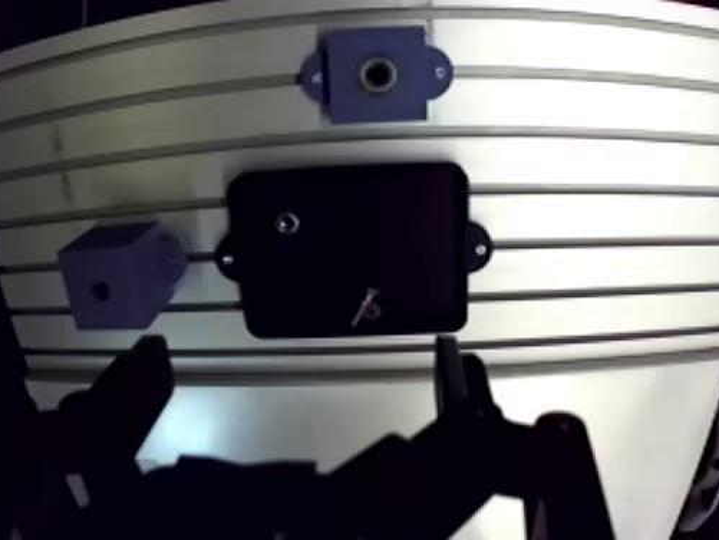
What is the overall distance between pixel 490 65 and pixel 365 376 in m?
0.307

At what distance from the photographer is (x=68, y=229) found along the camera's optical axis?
0.489m

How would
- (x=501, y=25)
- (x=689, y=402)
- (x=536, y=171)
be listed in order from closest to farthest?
1. (x=501, y=25)
2. (x=536, y=171)
3. (x=689, y=402)

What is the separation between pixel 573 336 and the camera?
0.506 m

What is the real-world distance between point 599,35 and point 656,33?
56mm

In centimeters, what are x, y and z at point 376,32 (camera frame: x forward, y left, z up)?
(39.1, -1.1, 18.0)

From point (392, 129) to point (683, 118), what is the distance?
0.864ft

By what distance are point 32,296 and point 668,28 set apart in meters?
0.679

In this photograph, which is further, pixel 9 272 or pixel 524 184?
pixel 9 272

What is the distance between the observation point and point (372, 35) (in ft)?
1.286

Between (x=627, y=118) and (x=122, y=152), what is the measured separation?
1.477ft

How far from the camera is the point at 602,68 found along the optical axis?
0.407 m

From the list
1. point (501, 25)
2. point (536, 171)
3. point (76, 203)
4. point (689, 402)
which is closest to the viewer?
point (501, 25)

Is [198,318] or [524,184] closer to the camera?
[524,184]

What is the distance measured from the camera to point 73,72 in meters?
0.431

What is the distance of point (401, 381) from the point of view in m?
0.517

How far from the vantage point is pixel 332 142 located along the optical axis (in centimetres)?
45.0

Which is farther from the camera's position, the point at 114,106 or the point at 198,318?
the point at 198,318

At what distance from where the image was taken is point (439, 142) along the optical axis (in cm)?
44.3

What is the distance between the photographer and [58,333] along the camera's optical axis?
534mm

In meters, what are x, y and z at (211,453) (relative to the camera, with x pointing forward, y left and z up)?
(0.562, 0.163, -0.198)

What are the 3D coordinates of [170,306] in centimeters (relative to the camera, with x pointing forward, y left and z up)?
(51.6, 18.6, -3.5)

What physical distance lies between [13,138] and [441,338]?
497mm
